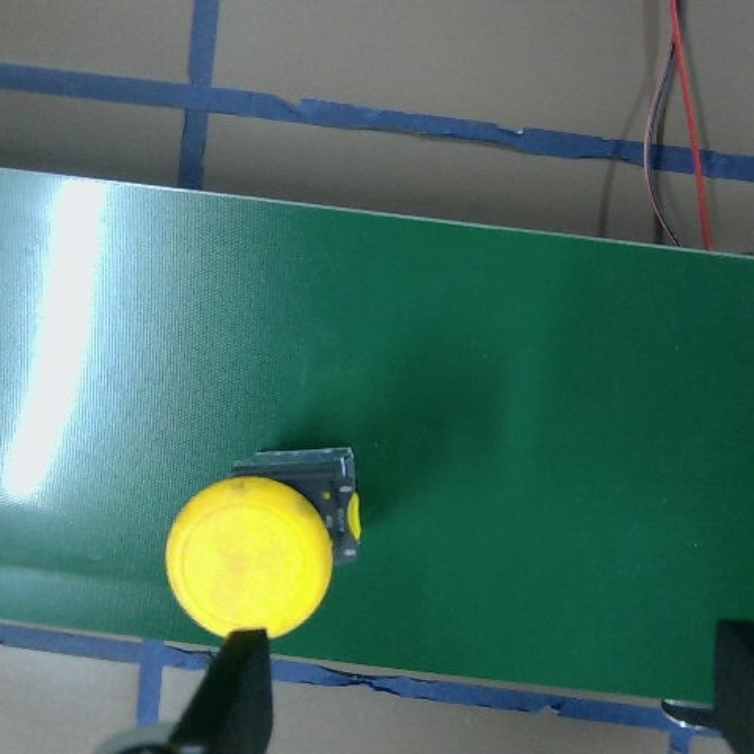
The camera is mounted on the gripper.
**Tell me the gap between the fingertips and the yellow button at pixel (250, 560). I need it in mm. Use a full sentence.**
The distance from the fingertips to the yellow button at pixel (250, 560) is 67 mm.

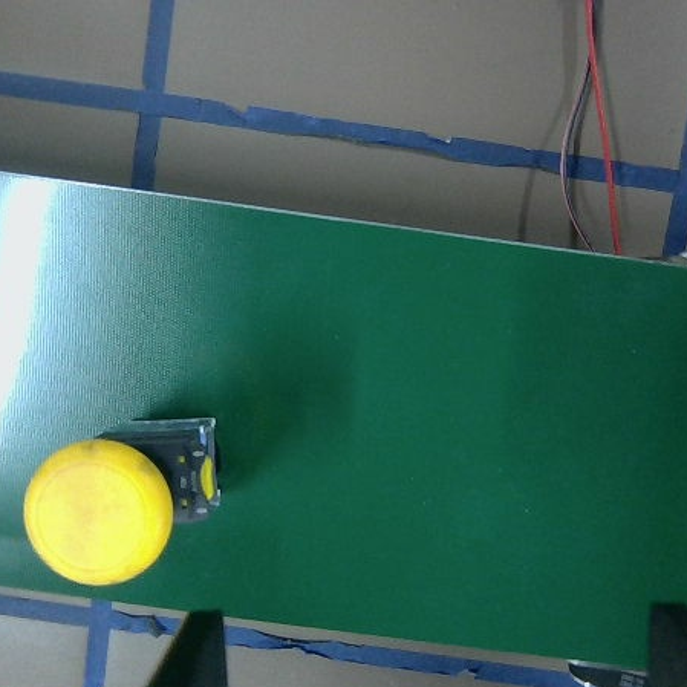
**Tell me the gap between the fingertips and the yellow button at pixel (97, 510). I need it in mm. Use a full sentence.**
The distance from the fingertips to the yellow button at pixel (97, 510) is 104 mm.

